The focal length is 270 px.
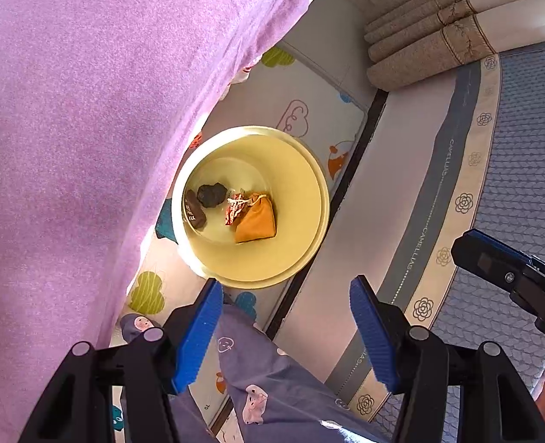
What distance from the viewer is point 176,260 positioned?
2.208 feet

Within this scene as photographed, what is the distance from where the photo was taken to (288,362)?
418 mm

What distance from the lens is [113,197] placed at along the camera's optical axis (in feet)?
0.554

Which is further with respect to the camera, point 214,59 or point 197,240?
point 197,240

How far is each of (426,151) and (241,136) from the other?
1.313 ft

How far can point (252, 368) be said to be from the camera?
39.6 centimetres

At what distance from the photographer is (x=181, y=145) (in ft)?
0.891

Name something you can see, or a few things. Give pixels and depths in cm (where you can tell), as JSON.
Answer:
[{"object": "brown wrapper", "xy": [195, 213], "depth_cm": 65.1}, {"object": "mattress", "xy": [535, 186]}, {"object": "pale yellow bin", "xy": [289, 163], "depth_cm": 54.0}, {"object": "red-and-white wrapper", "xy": [236, 209], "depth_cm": 66.8}, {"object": "orange pouch", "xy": [256, 223], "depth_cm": 65.8}, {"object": "black crumpled scrap", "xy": [211, 196], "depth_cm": 64.8}]

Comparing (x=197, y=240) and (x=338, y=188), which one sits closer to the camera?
(x=197, y=240)

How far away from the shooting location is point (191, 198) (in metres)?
0.637

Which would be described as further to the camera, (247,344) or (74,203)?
(247,344)

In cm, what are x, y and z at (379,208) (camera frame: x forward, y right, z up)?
(59.0, 25.2, 3.0)

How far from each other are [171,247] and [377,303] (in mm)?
650

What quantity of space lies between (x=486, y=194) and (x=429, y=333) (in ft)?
1.340

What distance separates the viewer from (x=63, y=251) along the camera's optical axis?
0.490 ft

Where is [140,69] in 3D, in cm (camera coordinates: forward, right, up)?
(14.6, -9.4, 10.4)

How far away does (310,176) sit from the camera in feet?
1.638

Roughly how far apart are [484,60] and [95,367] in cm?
77.9
